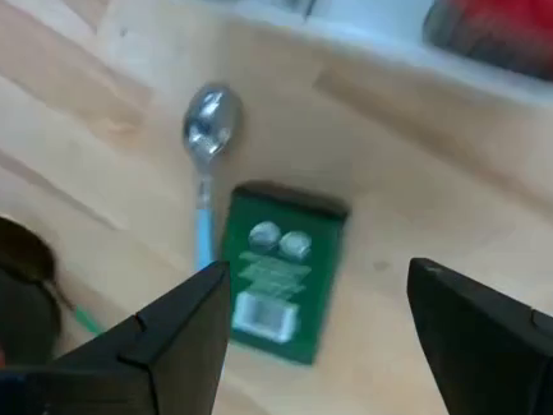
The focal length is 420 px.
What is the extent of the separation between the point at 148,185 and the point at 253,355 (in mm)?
119

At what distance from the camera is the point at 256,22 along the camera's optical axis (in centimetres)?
21.6

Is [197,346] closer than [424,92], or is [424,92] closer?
[197,346]

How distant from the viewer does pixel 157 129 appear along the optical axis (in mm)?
242

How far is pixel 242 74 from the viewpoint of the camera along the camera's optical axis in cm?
22.3

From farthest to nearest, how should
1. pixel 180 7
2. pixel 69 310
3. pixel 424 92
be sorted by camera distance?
pixel 69 310
pixel 180 7
pixel 424 92

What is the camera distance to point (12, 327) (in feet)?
0.730

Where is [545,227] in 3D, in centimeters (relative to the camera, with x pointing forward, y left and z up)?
(19.0, -12.7, -1.0)

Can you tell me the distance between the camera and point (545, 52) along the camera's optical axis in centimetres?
11.7

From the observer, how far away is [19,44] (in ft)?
0.859

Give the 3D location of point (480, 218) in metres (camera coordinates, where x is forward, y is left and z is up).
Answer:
(0.198, -0.099, -0.006)

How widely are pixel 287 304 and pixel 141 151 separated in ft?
0.412

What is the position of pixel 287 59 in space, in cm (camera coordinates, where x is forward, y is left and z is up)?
(21.4, -0.6, 7.6)

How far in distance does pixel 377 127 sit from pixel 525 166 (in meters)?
0.071

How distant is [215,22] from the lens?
0.730 feet

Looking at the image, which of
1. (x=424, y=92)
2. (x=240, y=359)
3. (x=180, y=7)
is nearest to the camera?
(x=424, y=92)

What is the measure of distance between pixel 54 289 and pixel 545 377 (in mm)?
290

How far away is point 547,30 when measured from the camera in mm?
110

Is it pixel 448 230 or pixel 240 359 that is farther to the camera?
pixel 240 359

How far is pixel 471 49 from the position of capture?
134mm

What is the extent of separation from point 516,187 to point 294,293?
116 mm

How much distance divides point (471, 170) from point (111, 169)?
0.665 feet

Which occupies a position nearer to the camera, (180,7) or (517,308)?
(517,308)
